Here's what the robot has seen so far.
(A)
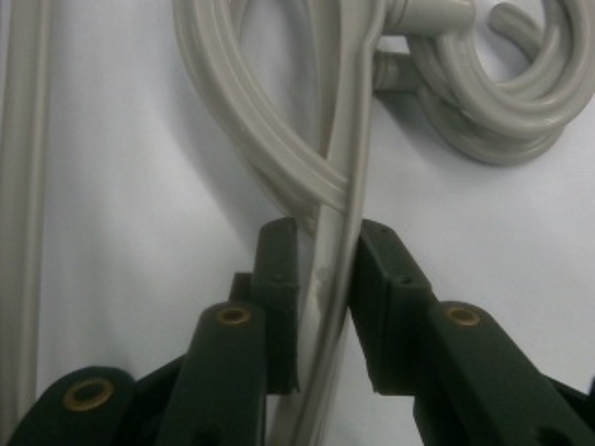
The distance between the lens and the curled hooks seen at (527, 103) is 13.8 cm.
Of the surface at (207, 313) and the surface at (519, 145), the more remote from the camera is the surface at (519, 145).
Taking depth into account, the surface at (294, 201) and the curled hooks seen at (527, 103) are 9.4 cm apart.
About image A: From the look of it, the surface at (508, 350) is 6.1 cm from the camera.
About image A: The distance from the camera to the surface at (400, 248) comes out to 8.7 cm.
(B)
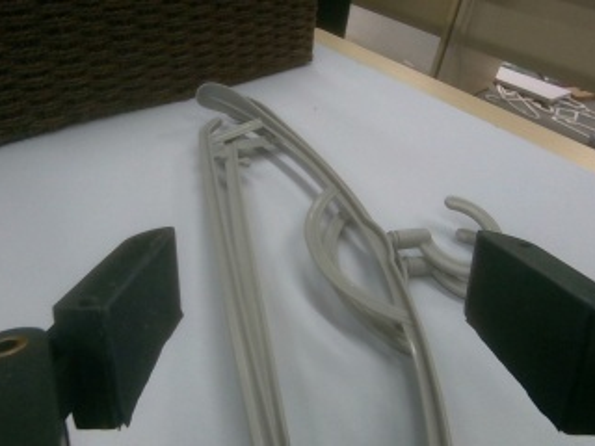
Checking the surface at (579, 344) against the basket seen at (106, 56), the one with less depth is the surface at (579, 344).
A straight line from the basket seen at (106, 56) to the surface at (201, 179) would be 14.5 cm long.
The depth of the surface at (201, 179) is 32.3 cm.
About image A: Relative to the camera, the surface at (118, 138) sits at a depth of 12.9 cm.
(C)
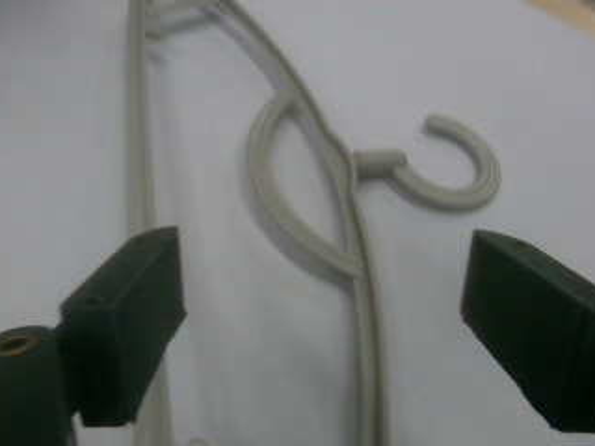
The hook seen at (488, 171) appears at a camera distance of 21.9 cm.
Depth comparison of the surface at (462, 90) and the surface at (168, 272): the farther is the surface at (462, 90).
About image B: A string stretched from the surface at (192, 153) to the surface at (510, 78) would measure 226.5 cm.
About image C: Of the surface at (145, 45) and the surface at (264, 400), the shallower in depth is the surface at (264, 400).
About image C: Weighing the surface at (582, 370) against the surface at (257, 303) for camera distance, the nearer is the surface at (582, 370).
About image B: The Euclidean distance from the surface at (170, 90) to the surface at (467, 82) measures 190.2 cm.
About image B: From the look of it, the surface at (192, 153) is 35.0 cm from the camera.
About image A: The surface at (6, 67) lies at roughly 9.6 cm from the camera.
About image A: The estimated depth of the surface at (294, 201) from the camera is 10.0 cm.
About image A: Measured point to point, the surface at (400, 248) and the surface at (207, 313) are 4.3 cm apart.
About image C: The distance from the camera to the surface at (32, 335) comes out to 6.2 cm.
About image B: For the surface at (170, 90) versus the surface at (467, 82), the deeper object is the surface at (467, 82).
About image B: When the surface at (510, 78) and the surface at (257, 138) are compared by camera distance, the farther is the surface at (510, 78).
